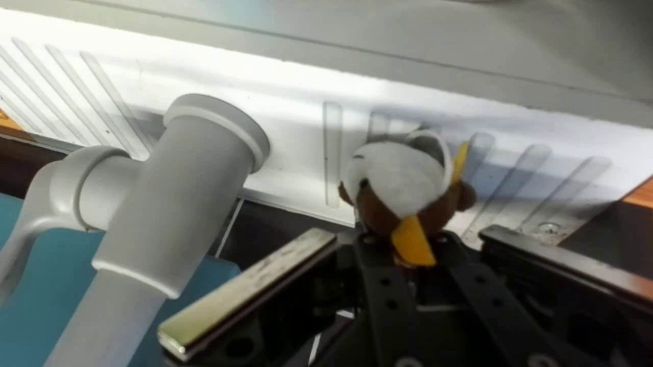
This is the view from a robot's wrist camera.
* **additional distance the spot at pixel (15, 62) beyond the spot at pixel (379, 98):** 5cm
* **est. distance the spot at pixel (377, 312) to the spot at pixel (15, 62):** 21cm
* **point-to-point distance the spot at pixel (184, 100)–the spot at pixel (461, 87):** 11cm
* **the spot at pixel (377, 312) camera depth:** 8cm
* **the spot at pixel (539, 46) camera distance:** 13cm
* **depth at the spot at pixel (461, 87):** 12cm
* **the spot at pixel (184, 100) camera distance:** 16cm
